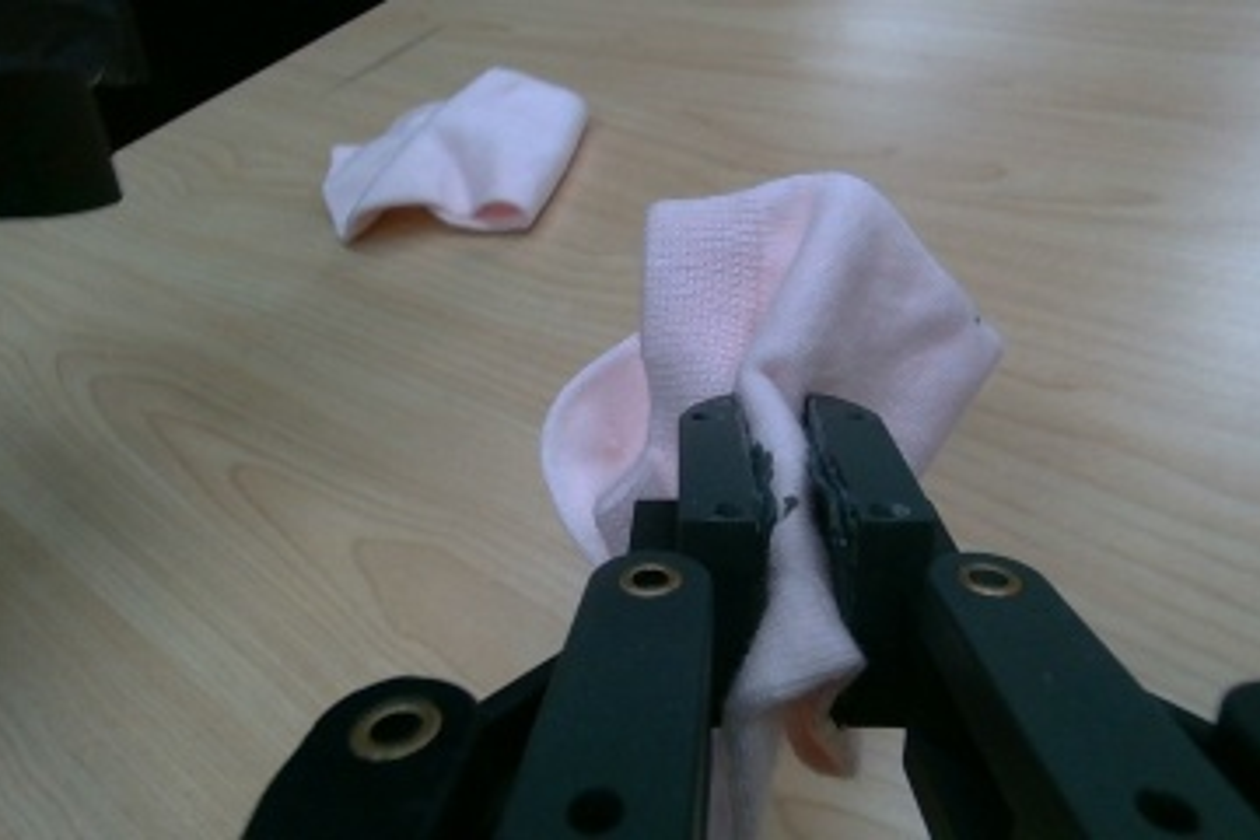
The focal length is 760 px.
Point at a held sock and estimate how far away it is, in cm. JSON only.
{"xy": [813, 299], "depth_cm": 9.2}
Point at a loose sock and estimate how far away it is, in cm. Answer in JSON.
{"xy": [460, 148], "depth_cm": 30.1}
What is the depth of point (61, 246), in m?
0.337
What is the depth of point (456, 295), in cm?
26.9
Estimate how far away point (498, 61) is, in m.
0.400
